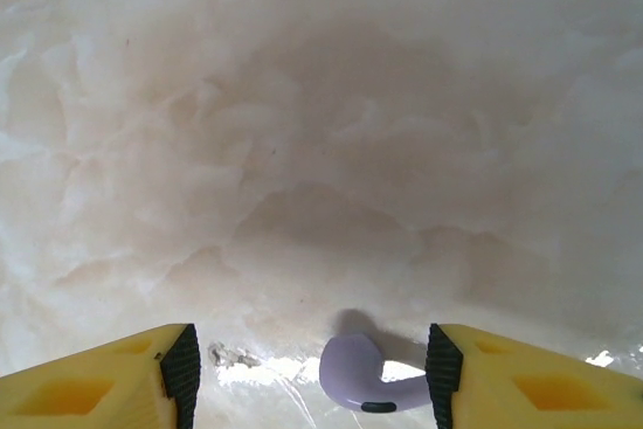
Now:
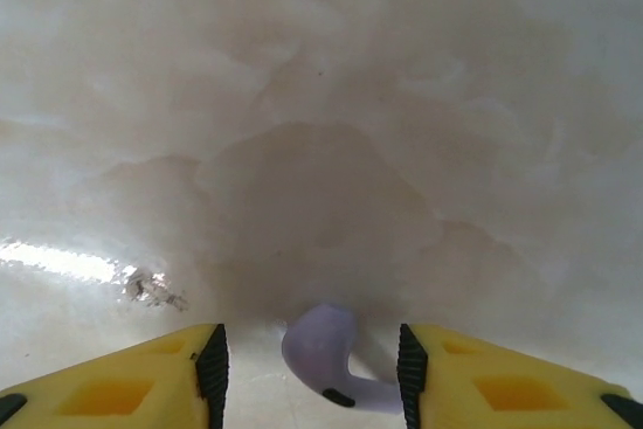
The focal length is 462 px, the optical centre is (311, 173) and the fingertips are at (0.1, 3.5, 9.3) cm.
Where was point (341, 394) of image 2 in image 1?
[379, 403]
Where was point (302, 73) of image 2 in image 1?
[261, 156]
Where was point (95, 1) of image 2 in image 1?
[124, 164]
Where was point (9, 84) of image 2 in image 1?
[97, 235]
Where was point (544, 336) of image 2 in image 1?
[566, 312]
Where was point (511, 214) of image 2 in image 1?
[476, 205]
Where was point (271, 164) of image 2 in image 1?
[269, 231]
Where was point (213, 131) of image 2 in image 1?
[221, 221]
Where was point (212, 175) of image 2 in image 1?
[233, 254]
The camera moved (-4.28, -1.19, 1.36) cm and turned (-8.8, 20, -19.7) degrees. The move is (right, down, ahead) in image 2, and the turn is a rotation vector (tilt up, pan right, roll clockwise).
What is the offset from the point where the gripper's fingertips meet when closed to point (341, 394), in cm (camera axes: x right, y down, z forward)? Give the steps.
Match in image 1: (379, 403)
Lens distortion: small
With the camera's turn undone = (379, 403) rotated by (8.8, -20, 19.7) degrees = (151, 309)
Parallax in x = 151 - 341 = -190 px
Pixels from centre = 151 - 311 = -160 px
Depth = (focal length · move right - pixels from centre · move ahead) / parallax = (462 · (-4.28) - (-160) · 1.36) / (-190) = (-1977.36 - (-217.6)) / (-190) = -1759.76 / (-190) = 9.3 cm
Right of the camera = (x - centre x) · depth / focal length = (341 - 311) · 9.3 / 462 = 0.6 cm
Down from the camera = (y - centre y) · depth / focal length = (394 - 173) · 9.3 / 462 = 4.4 cm
From the fingertips = (right, down, depth) - fingertips = (0.6, 4.4, 9.3) - (0.1, 3.5, 9.3) = (0.5, 0.9, 0.0) cm
Between the fingers? yes
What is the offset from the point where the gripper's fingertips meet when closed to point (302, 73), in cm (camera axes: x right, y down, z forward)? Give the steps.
Match in image 1: (261, 156)
Lens distortion: small
With the camera's turn undone = (261, 156) rotated by (8.8, -20, 19.7) degrees = (108, 31)
Parallax in x = 108 - 302 = -194 px
Pixels from centre = 108 - 311 = -203 px
Depth = (focal length · move right - pixels from centre · move ahead) / parallax = (462 · (-4.28) - (-203) · 1.36) / (-194) = (-1977.36 - (-276.08)) / (-194) = -1701.28 / (-194) = 8.8 cm
Right of the camera = (x - centre x) · depth / focal length = (302 - 311) · 8.8 / 462 = -0.2 cm
Down from the camera = (y - centre y) · depth / focal length = (73 - 173) · 8.8 / 462 = -1.9 cm
From the fingertips = (right, down, depth) - fingertips = (-0.2, -1.9, 8.8) - (0.1, 3.5, 9.3) = (-0.3, -5.4, -0.5) cm
Between the fingers? no
